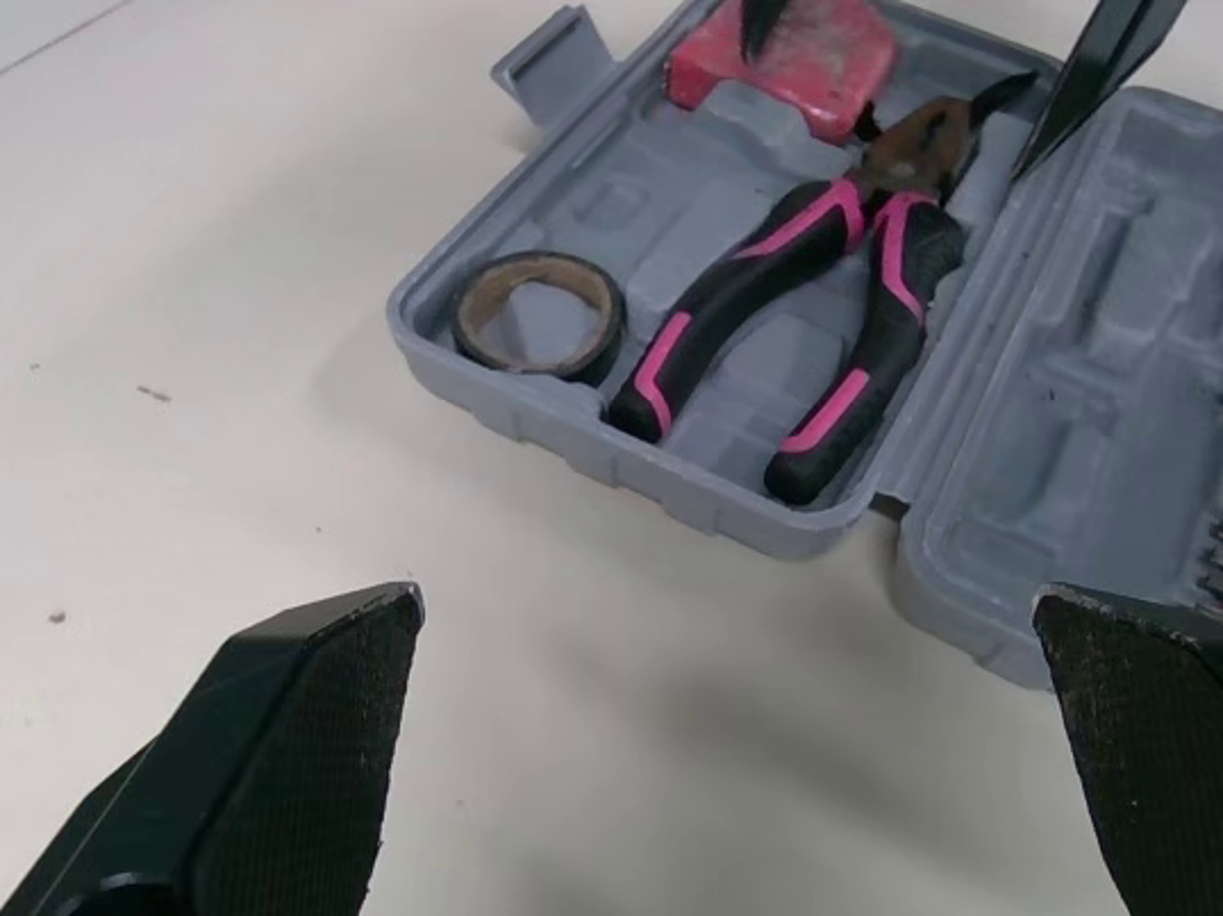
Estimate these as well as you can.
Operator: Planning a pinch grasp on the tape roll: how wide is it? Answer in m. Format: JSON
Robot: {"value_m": 0.042}
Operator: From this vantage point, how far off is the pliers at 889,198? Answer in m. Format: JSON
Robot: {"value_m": 0.238}
